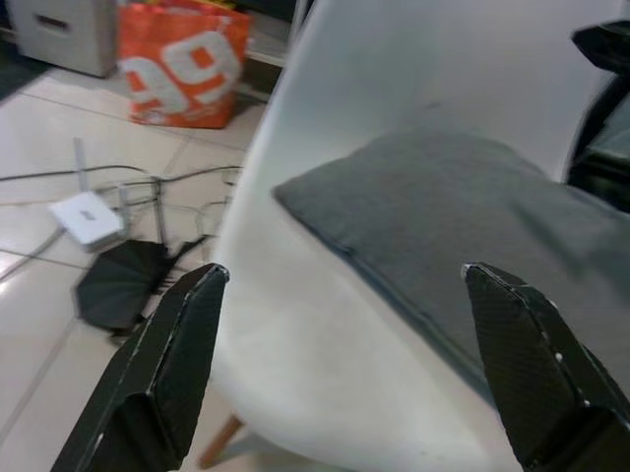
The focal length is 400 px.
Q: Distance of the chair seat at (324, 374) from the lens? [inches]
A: 15.1 in
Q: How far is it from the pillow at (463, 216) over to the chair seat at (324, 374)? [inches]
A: 8.3 in
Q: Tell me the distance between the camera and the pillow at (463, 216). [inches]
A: 16.3 in
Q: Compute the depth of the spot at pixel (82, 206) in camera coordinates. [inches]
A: 34.0 in
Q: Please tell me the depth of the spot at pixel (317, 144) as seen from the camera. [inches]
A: 20.7 in
